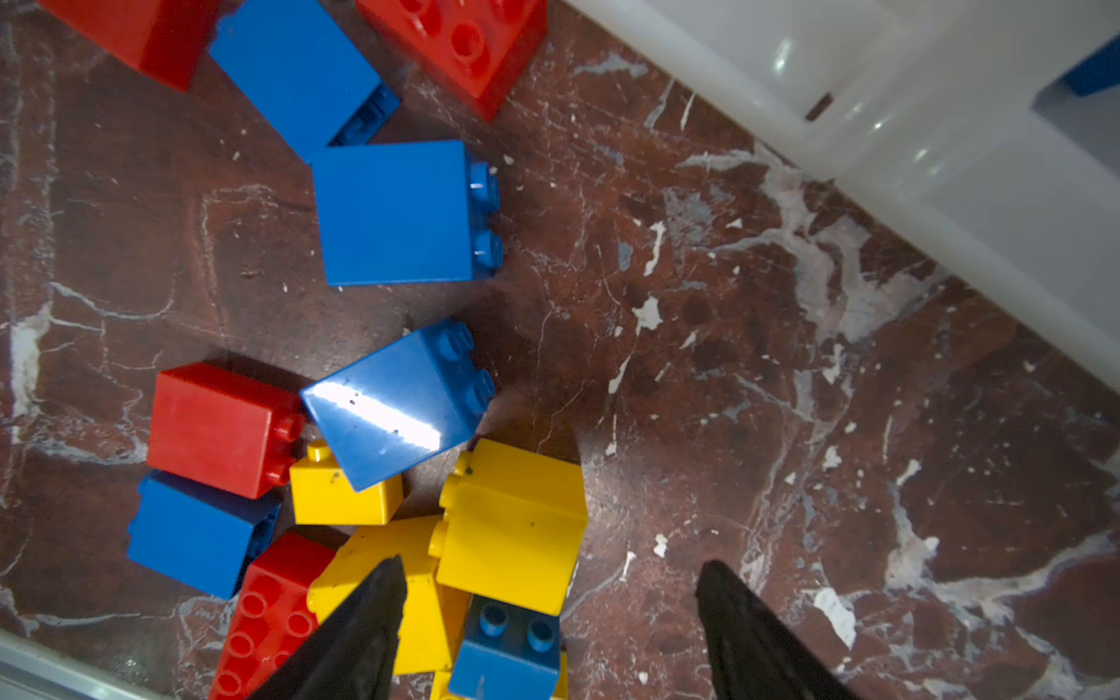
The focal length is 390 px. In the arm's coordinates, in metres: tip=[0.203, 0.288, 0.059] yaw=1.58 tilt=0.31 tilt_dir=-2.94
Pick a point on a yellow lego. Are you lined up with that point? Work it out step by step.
Yellow lego: at (512, 521)
Spot straight below the gripper: (545, 524)
Error right in the picture ≈ -0.010 m
Error up in the picture ≈ 0.001 m
Picture right, in the arm's axes = (cos(yaw), sin(yaw)) = (cos(1.58), sin(1.58)) = (-0.009, 1.000)
Picture up, in the arm's axes = (-sin(yaw), cos(yaw)) = (-1.000, -0.009)
Move = error right · picture right + error up · picture up = -0.010 · (-0.009, 1.000) + 0.001 · (-1.000, -0.009) = (-0.001, -0.010) m
New position = tip + move = (0.203, 0.288) + (-0.001, -0.010) = (0.202, 0.278) m
Length of the move = √((-0.001)² + (-0.010)²) = 0.010 m
Lined up (within 0.02 m)? 0.010 < 0.02, so yes
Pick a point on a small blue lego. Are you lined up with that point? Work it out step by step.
Small blue lego: at (507, 647)
Spot straight below the gripper: (545, 524)
Error right in the picture ≈ -0.012 m
Error up in the picture ≈ -0.041 m
Picture right, in the arm's axes = (cos(yaw), sin(yaw)) = (cos(1.58), sin(1.58)) = (-0.009, 1.000)
Picture up, in the arm's axes = (-sin(yaw), cos(yaw)) = (-1.000, -0.009)
Move = error right · picture right + error up · picture up = -0.012 · (-0.009, 1.000) + (-0.041) · (-1.000, -0.009) = (0.041, -0.012) m
New position = tip + move = (0.203, 0.288) + (0.041, -0.012) = (0.244, 0.276) m
Length of the move = √(0.041² + (-0.012)²) = 0.043 m
Lined up (within 0.02 m)? 0.043 ≥ 0.02, so no
